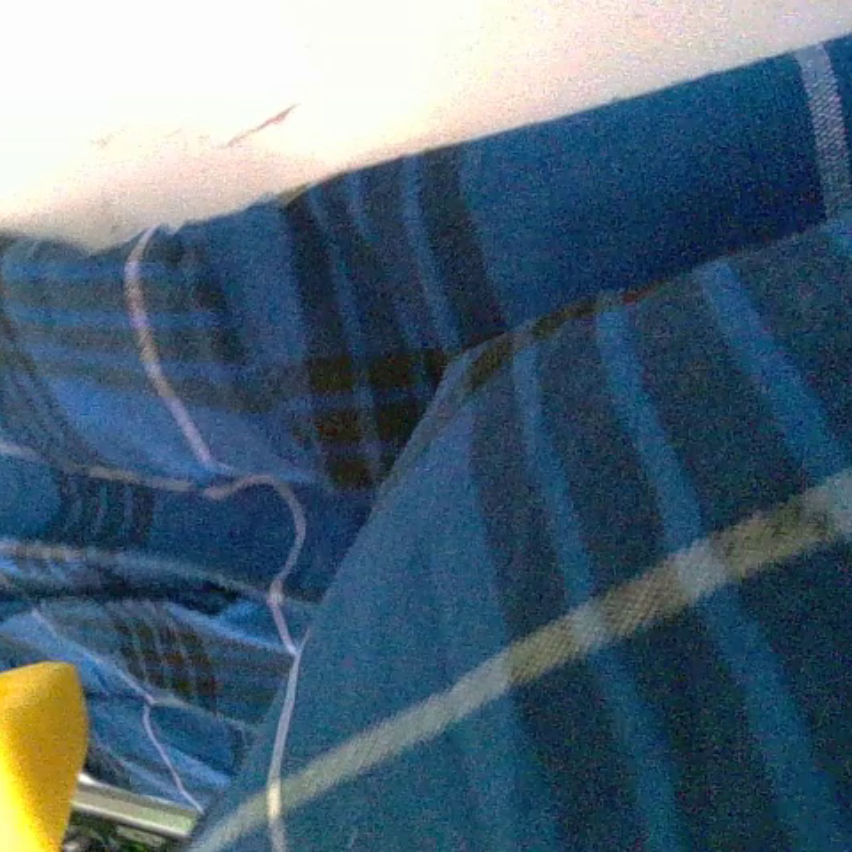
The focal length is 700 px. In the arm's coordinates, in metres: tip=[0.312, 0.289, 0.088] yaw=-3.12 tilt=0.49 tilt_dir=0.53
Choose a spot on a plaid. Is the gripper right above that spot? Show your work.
Plaid: at (112, 460)
Where the gripper would land: (473, 417)
Error right in the image ≈ -0.084 m
Error up in the image ≈ -0.027 m
Image right, in the arm's axes = (cos(yaw), sin(yaw)) = (cos(-3.12), sin(-3.12)) = (-1.000, -0.022)
Image up, in the arm's axes = (-sin(yaw), cos(yaw)) = (0.022, -1.000)
Move = error right × image right + error up × image up = -0.084 × (-1.000, -0.022) + (-0.027) × (0.022, -1.000) = (0.083, 0.029) m
Target = tip + move = (0.312, 0.289) + (0.083, 0.029) = (0.395, 0.318) m
Length of the move = √(0.083² + 0.029²) = 0.088 m
Lined up (within 0.02 m)? 0.088 ≥ 0.02, so no
